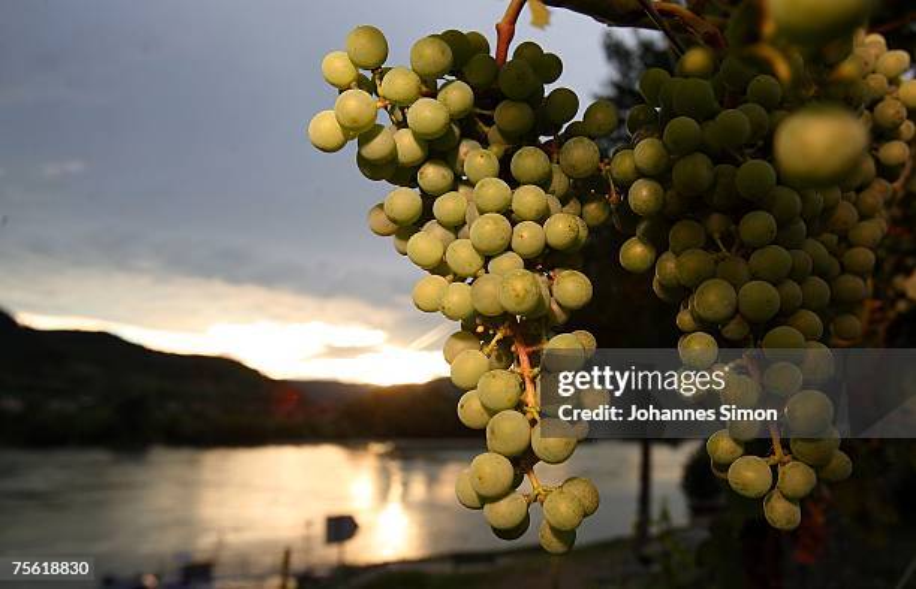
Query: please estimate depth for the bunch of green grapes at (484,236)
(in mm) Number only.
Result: 352
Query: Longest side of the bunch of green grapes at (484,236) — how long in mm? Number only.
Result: 175
